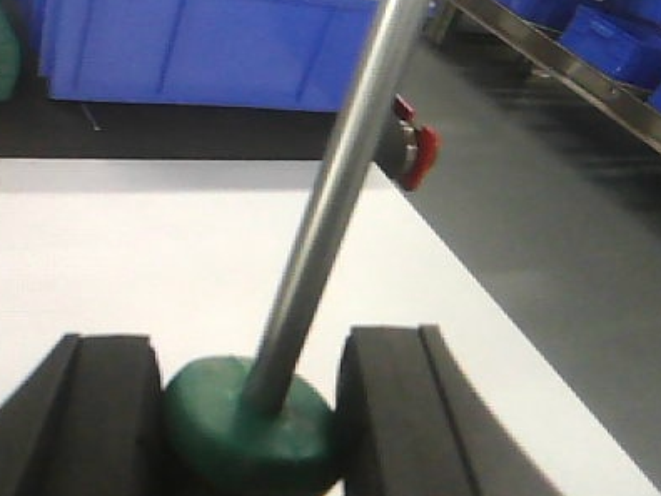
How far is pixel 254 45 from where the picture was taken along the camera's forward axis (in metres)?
0.961

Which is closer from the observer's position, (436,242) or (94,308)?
(94,308)

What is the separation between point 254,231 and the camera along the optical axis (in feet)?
2.955

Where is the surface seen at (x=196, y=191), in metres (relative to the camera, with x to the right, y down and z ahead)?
(-0.151, -0.063, 0.921)

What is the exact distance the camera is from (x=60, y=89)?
88.7cm

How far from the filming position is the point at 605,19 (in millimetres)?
3102

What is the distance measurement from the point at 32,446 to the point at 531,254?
8.546 feet

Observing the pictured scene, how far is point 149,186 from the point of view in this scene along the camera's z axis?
90.0 centimetres

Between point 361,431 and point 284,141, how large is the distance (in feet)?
3.144

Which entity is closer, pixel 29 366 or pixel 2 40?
pixel 29 366

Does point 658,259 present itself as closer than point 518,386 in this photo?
No

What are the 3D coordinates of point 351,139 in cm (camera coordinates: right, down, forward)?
(0.3, -1.4, 10.5)

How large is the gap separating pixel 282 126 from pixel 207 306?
345 mm

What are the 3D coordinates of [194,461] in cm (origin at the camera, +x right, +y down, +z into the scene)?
(-1.6, 2.5, 9.9)

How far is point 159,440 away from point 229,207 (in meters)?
0.827

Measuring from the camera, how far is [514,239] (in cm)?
265.6

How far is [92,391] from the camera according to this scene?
0.097 metres

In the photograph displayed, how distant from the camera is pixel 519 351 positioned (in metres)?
0.885

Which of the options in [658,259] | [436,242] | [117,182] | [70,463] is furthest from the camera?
[658,259]

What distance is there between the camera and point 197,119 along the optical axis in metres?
0.985

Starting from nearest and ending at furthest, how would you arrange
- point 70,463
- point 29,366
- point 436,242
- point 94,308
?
point 70,463, point 29,366, point 94,308, point 436,242

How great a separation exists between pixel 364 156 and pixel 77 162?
832mm

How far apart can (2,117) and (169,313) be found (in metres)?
0.301
